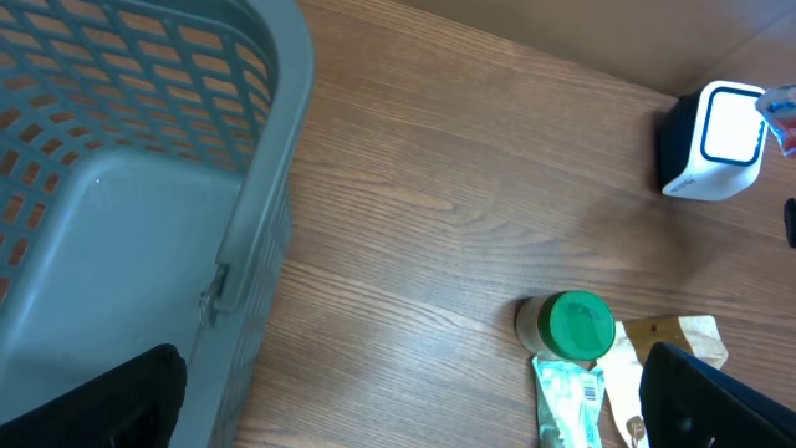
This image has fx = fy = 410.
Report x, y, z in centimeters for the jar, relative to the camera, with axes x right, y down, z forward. (15.4, 9.2, 37.4)
